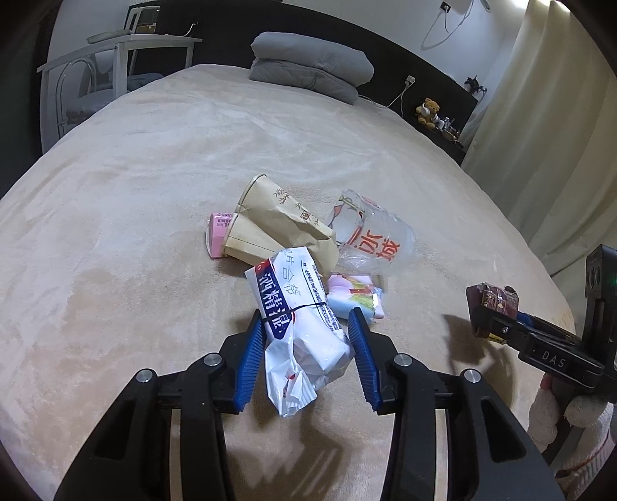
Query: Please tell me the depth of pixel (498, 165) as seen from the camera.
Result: 127.6 centimetres.
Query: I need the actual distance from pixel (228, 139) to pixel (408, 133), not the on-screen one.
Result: 97.6 centimetres.
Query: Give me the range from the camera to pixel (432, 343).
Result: 19.4 centimetres.
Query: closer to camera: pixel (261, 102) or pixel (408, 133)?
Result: Pixel (261, 102).
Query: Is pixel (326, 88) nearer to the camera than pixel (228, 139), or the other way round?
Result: Pixel (228, 139).
